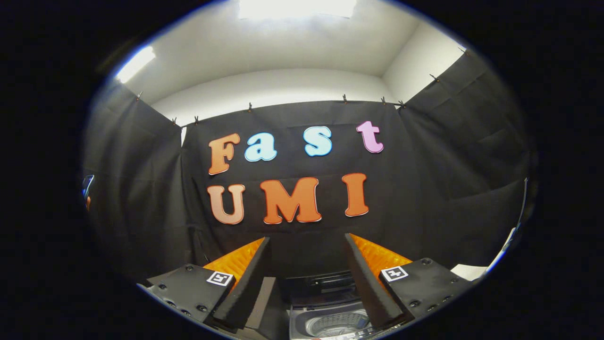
Which object, the spot at (211, 250) or the spot at (221, 108), has more distance to the camera?

The spot at (221, 108).

Which object, the spot at (393, 124) or the spot at (294, 70), has more distance to the camera?

The spot at (294, 70).

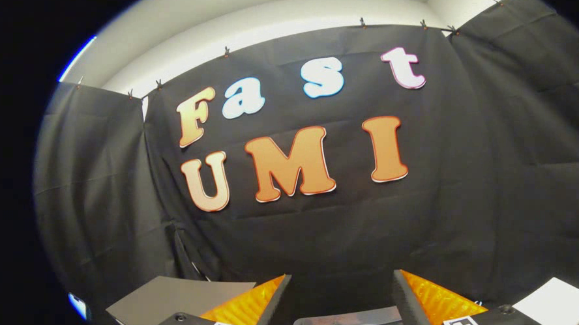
Which object, the spot at (415, 95) or the spot at (210, 131), has more distance to the camera?

The spot at (210, 131).

Which object, the spot at (409, 103) or the spot at (226, 64), has more distance to the camera?

The spot at (226, 64).

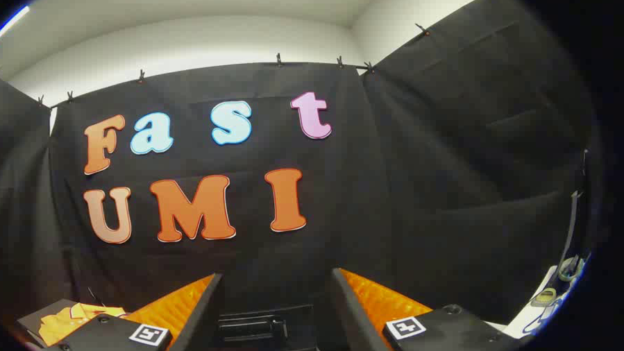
Which object, the spot at (180, 23) or the spot at (233, 280), has more distance to the camera?

The spot at (180, 23).

